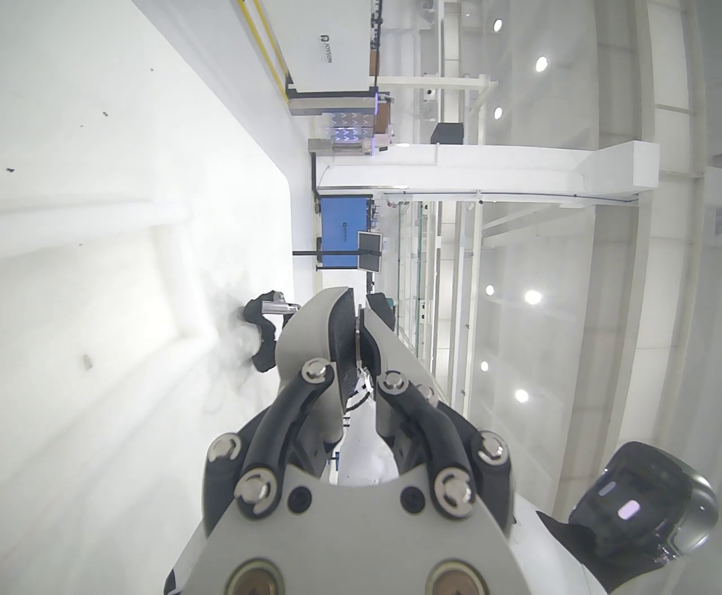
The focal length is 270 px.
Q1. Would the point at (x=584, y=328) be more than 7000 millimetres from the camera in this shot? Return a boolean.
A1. false

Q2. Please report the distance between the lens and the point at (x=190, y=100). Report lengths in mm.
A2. 329 millimetres or so.

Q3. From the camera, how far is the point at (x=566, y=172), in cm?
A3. 358.8 centimetres, roughly.

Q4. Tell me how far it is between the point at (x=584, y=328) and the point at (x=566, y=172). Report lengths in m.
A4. Straight line: 2.282 metres.

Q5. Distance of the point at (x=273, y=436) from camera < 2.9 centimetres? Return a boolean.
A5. false

